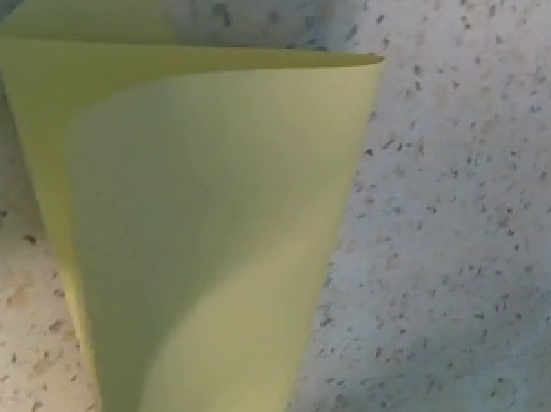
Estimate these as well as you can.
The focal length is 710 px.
Prompt: Which is closest to the camera between point 242,57 and point 384,215? Answer in a sentence.
Response: It looks like point 242,57 is nearer.

Prompt: 8.3 centimeters — is point 462,117 closer than that to the camera? Return a boolean.
Response: false

Prompt: Which is at a greater distance from the camera, point 380,256 or point 293,33? Tell me briefly.
Response: Looks like point 380,256.

Prompt: distance camera point 473,153
Answer in a sentence.
Response: I'd estimate 18.3 centimeters.

Prompt: What's the spatial distance between point 384,215 and point 462,117? Tell me briefly.
Response: Roughly 3.0 centimeters.

Prompt: Next, the distance between point 242,57 and point 380,256. Tell me briefly.
Response: Close to 7.2 centimeters.

Prompt: Give the depth of point 520,115 relative to the camera. Answer in a sentence.
Response: It's 18.9 centimeters away.

